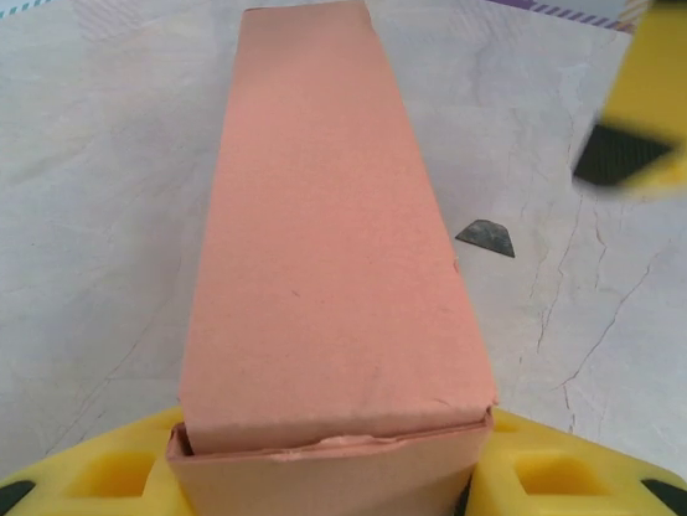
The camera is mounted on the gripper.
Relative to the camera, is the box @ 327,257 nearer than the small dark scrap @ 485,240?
Yes
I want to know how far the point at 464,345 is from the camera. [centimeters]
6.6 centimeters.
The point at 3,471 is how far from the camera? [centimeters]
That's 15.0 centimeters.
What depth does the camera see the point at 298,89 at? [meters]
It's 0.116 meters away.
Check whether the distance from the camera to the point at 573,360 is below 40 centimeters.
Yes
